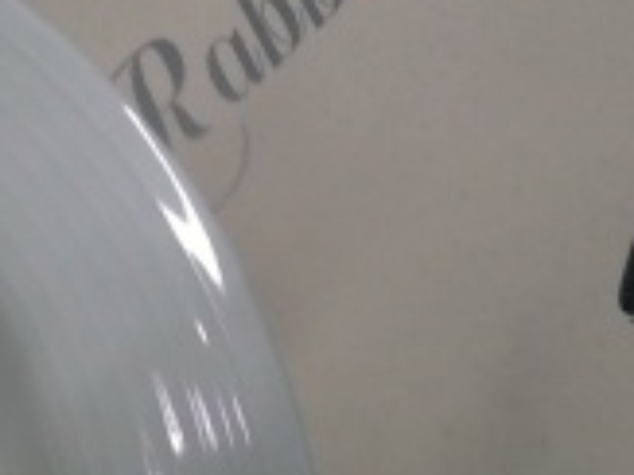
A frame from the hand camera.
- Next: point x=305, y=441 or point x=495, y=188, which is closer to the camera?
- Point x=305, y=441.
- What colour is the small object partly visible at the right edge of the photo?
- It is black or very dark.
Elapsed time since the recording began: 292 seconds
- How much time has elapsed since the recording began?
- 292 seconds
- How much is the distance from the spot at x=534, y=48 to the plate at x=68, y=395 in inches?
- It's about 4.9 in.
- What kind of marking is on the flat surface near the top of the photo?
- It has decorative dark grey lettering printed on it.
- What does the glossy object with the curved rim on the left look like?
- It looks like part of a white plate or shallow dish.
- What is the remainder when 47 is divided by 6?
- The remainder is 5.
